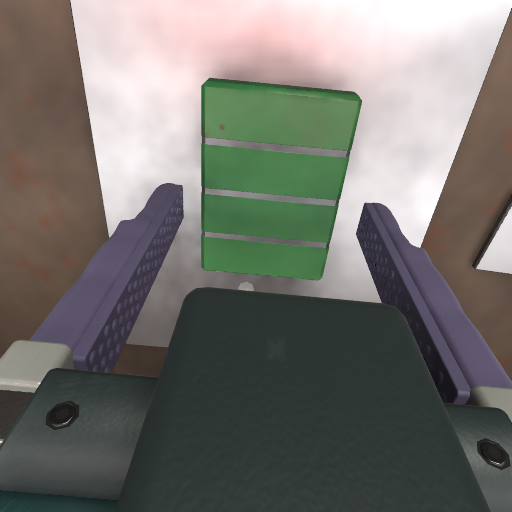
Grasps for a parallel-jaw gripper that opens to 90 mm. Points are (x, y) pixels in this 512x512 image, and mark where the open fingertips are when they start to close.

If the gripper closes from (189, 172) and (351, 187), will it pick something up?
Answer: Yes

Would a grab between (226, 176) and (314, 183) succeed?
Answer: No

